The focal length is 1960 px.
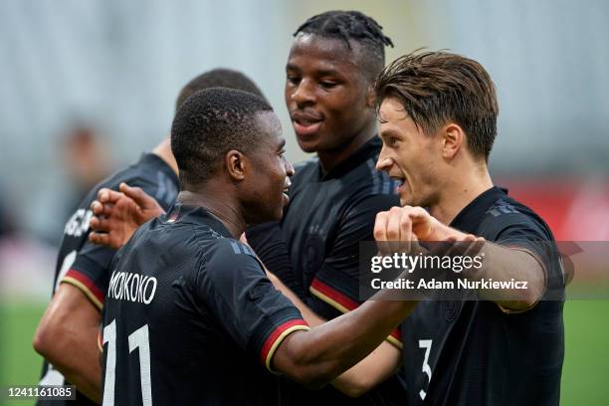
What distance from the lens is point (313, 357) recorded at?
19.7 ft

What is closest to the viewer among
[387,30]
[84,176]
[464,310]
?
[464,310]

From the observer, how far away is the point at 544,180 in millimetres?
30547

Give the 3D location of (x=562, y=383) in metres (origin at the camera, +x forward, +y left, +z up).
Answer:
(20.33, -2.68, -1.87)

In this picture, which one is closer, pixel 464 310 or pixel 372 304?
pixel 372 304

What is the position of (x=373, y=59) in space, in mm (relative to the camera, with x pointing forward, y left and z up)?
(9320, -329, 683)

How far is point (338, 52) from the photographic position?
9.11 metres

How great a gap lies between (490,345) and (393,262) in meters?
0.64

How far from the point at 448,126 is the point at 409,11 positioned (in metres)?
27.3

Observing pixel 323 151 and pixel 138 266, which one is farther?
pixel 323 151

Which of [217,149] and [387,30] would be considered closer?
[217,149]

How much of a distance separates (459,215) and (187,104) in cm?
107

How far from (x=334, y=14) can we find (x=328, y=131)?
66 cm

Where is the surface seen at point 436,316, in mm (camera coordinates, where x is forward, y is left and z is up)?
(7246, -487, -421)

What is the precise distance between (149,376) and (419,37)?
28.2m

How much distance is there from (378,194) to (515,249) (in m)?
2.45

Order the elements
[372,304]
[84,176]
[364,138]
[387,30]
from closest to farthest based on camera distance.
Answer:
[372,304], [364,138], [84,176], [387,30]

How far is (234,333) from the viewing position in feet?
20.2

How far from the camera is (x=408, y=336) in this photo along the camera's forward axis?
767 cm

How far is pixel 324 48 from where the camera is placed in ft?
29.9

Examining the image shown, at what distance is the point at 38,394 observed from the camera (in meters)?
9.67

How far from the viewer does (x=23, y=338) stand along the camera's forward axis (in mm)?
25687

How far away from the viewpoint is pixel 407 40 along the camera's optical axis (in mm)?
34469
